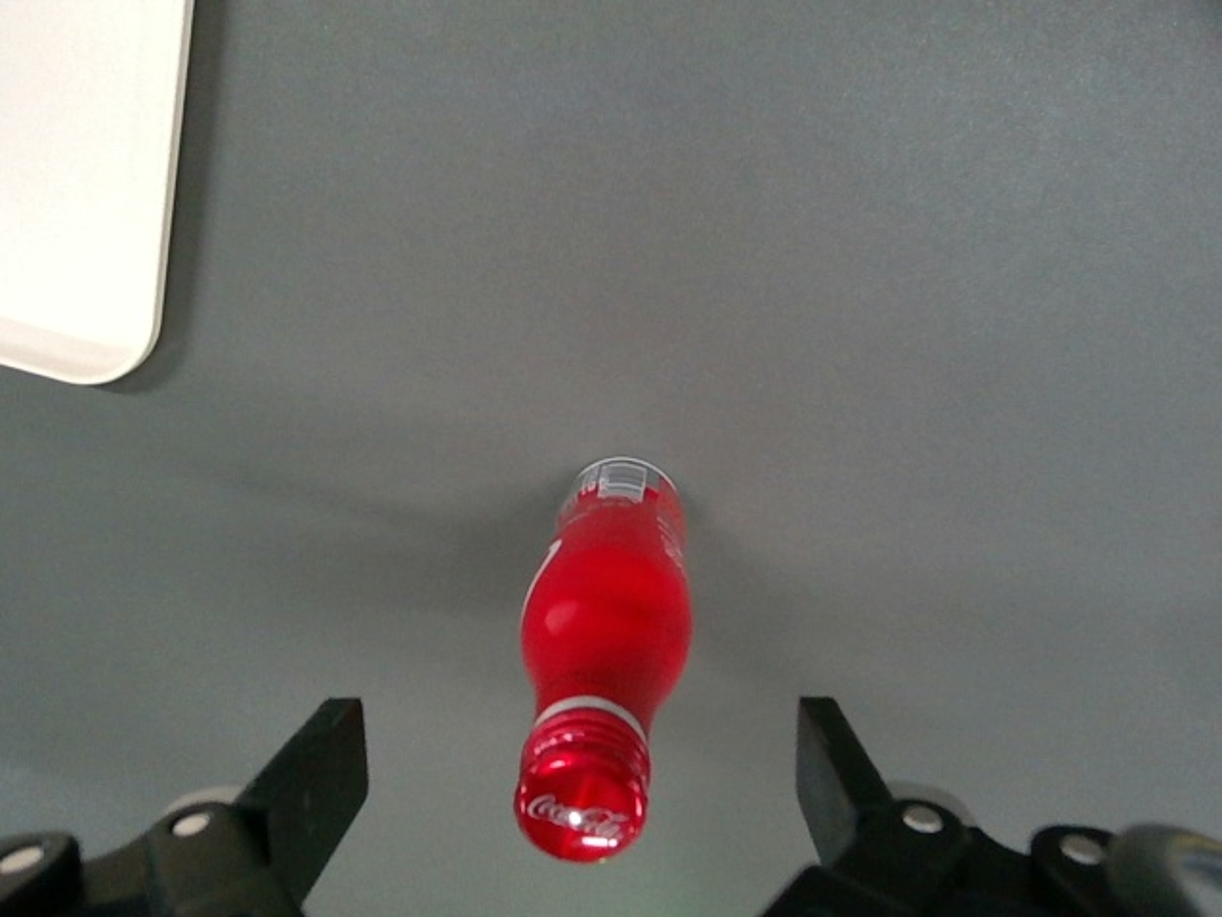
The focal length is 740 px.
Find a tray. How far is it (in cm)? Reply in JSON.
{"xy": [86, 191], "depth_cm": 29.4}
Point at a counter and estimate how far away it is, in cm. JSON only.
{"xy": [917, 287], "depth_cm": 30.0}
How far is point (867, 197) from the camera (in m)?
0.292
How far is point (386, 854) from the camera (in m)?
0.380
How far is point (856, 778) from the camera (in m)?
0.107
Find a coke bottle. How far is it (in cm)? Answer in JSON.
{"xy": [602, 639], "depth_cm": 19.3}
